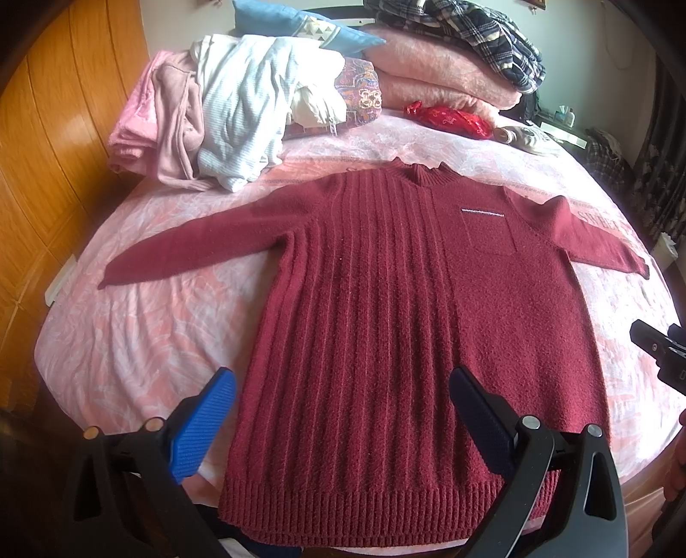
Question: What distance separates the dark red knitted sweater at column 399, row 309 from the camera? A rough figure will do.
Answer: 309 mm

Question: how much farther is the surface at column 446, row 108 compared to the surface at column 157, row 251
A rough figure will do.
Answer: 287 mm

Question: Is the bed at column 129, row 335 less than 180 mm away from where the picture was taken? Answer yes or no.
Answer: no

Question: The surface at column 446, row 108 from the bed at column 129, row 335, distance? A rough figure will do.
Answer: 1050 mm

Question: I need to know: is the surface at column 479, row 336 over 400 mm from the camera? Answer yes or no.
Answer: no

